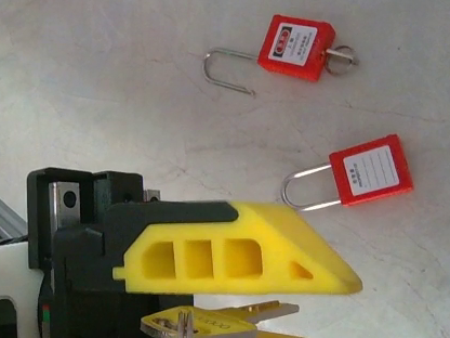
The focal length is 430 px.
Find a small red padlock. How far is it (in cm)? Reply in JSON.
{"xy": [369, 170], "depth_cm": 28.4}
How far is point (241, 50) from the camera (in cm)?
35.7
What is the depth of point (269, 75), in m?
0.34
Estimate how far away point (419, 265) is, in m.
0.28
